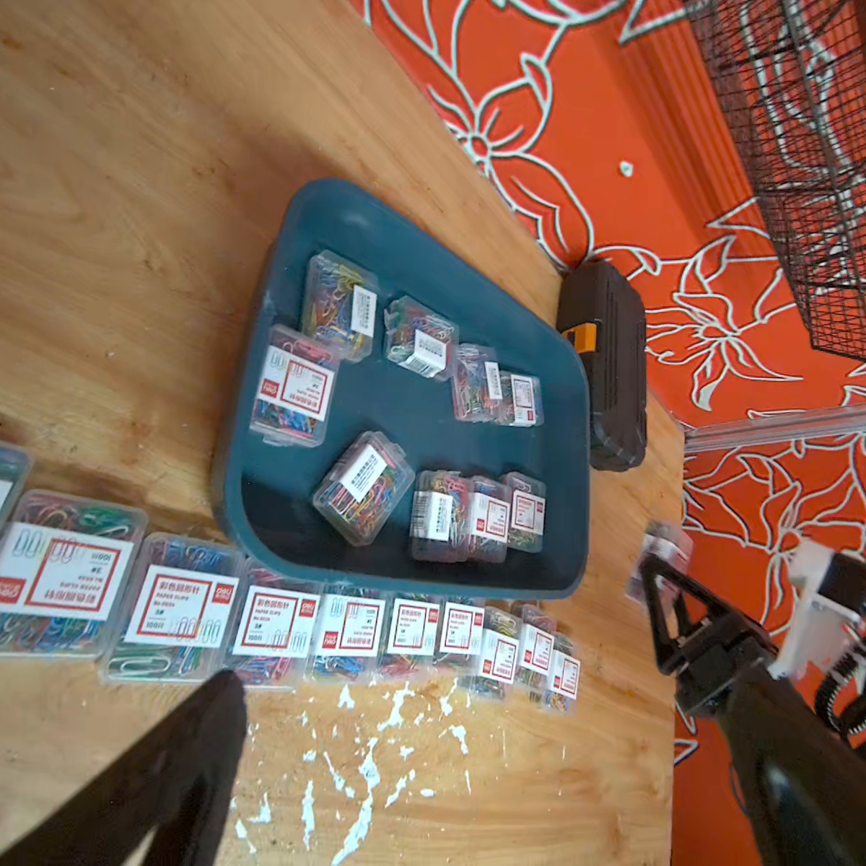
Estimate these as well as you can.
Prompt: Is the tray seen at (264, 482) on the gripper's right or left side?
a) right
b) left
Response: b

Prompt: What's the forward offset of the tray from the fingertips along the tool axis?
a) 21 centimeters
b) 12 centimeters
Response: a

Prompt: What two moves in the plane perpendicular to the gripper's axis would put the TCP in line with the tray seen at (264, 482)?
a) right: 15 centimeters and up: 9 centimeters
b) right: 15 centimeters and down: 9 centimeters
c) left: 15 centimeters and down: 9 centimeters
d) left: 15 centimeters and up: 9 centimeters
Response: c

